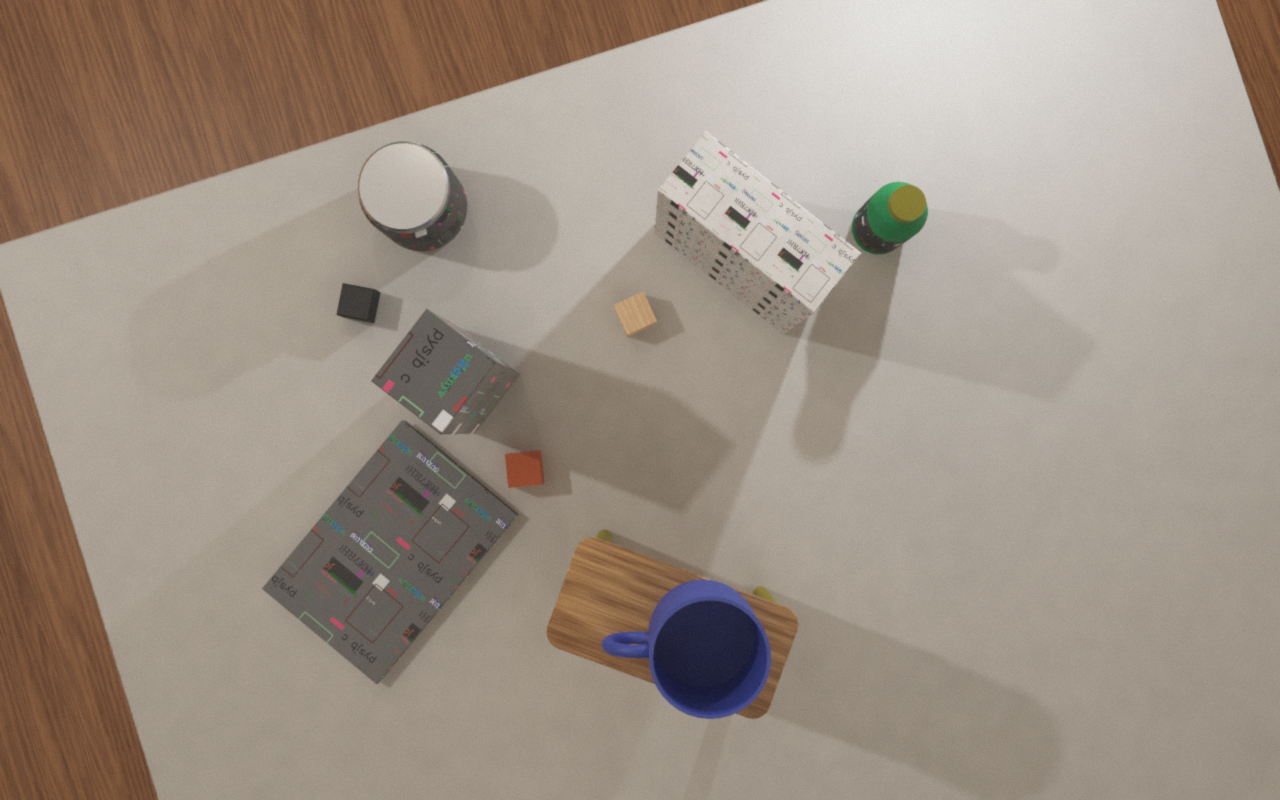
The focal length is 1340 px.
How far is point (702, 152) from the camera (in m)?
1.034
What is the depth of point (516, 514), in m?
1.244
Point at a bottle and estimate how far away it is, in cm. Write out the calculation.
Position in the image: (890, 218)
Endpoints: (870, 197), (910, 238)
Size in the image = √((910 - 870)² + (238 - 197)²) = 57 px
Physical size ≈ 4.9 cm
Depth = focal length × physical size / size in the image = 1340 × 4.9 / 57 = 115.2 cm
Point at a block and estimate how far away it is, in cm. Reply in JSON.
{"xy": [524, 469], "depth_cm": 122.6}
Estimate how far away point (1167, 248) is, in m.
1.262
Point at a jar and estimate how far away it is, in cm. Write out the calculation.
Position in the image: (412, 196)
Endpoints: (379, 229), (445, 163)
Size in the image = √((445 - 379)² + (229 - 163)²) = 93 px
Physical size ≈ 8.1 cm
Depth = focal length × physical size / size in the image = 1340 × 8.1 / 93 = 116.7 cm
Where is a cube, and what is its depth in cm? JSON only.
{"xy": [358, 303], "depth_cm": 123.1}
